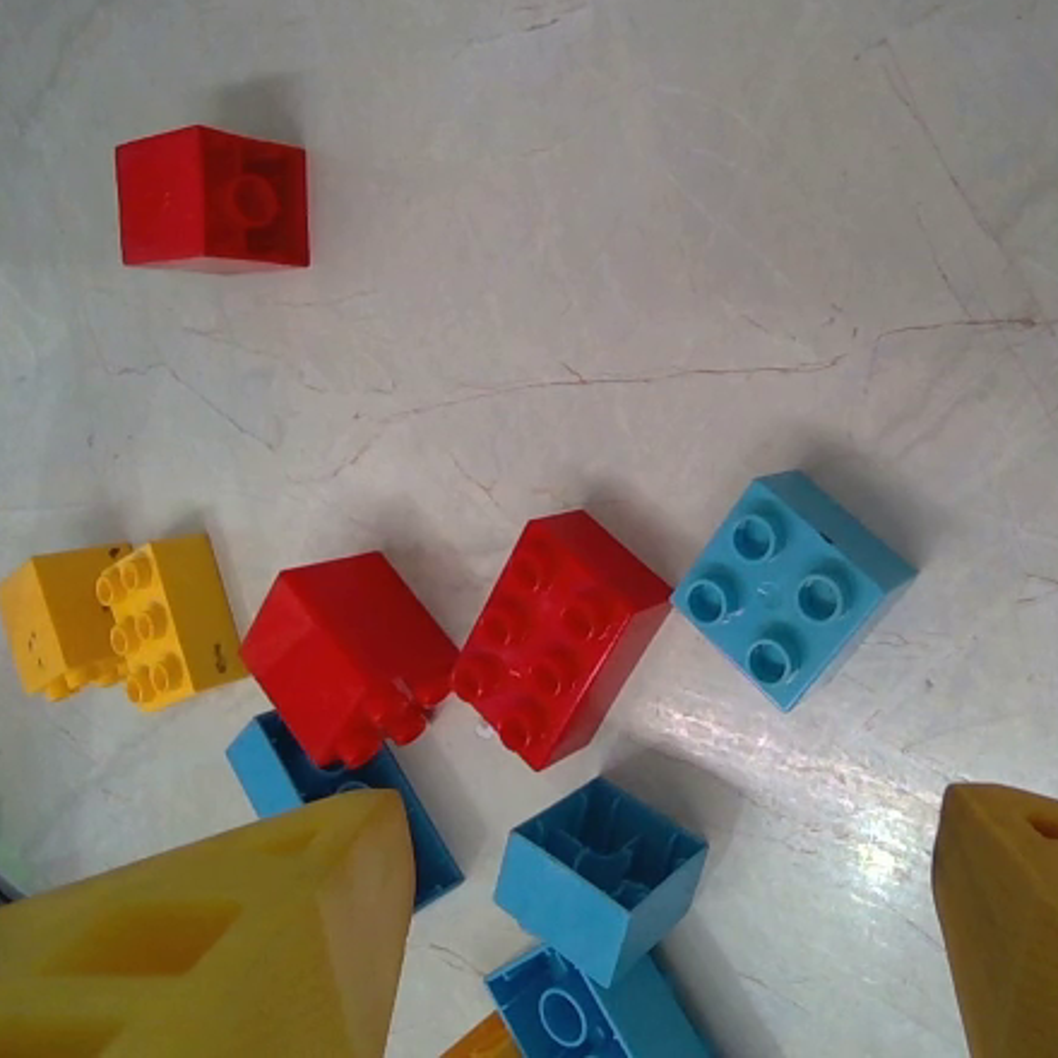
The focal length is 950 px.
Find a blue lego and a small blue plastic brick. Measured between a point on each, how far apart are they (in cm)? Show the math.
Blue lego: pixel (561, 1015), depth ≈ 21.0 cm
Small blue plastic brick: pixel (792, 583), depth ≈ 17.1 cm
Gap across the image ≈ 11.1 cm
Depth gap = 21.0 - 17.1 = 3.9 cm
Distance = √(gap across the image² + depth gap²) = √(11.1² + 3.9²) = 11.8 cm
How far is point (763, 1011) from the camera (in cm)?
20.6
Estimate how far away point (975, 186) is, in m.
0.166
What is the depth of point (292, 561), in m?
0.277
